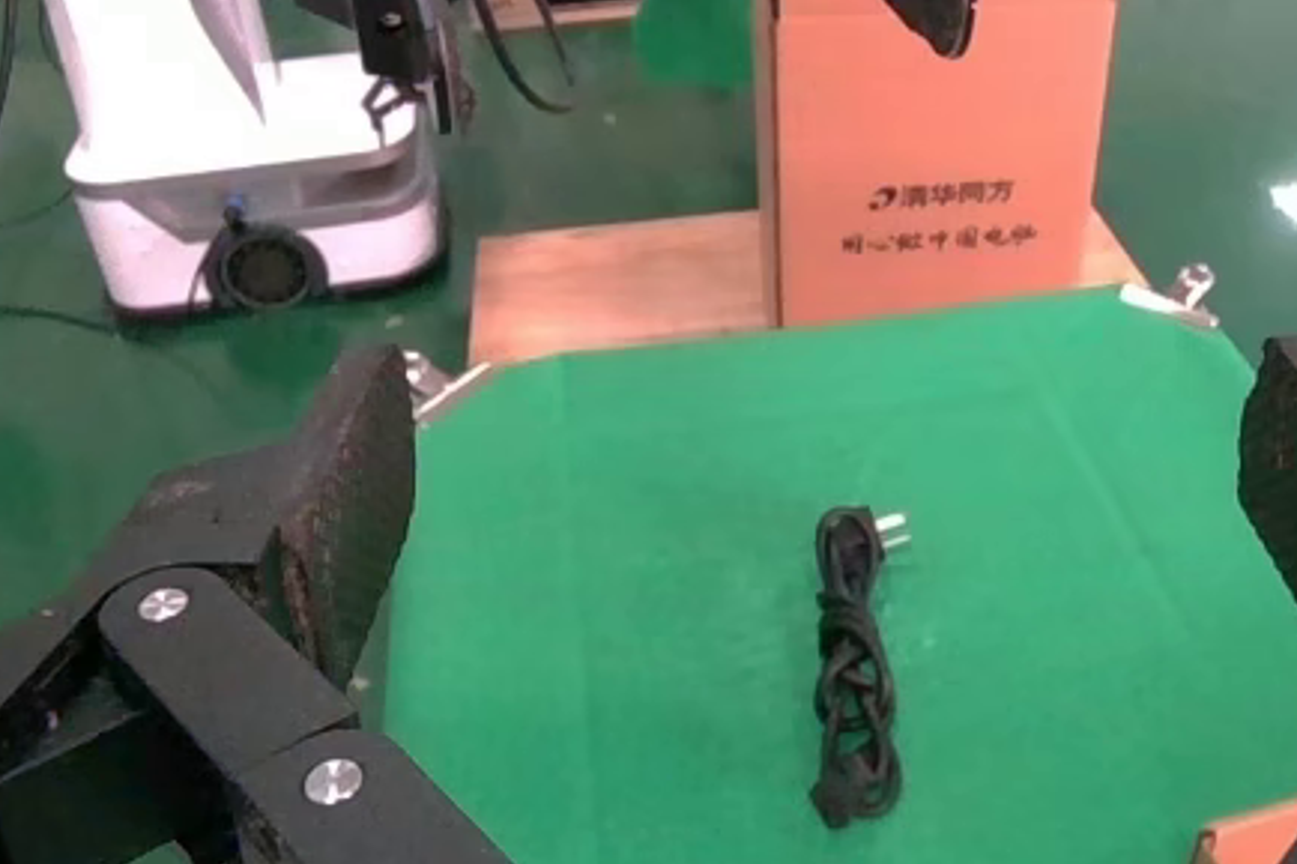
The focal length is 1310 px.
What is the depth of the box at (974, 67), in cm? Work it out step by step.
Real span ≈ 37.9 cm
Endpoints: (756, 74), (1106, 63)
Span in pixels = sqrt((1106 - 756)^2 + (74 - 63)^2) = 350 px
Depth = focal length * real span / span in pixels = 1310 * 37.9 / 350 = 141.9 cm
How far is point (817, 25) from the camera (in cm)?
131.0
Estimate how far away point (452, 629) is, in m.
0.75
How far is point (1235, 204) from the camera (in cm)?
218.5
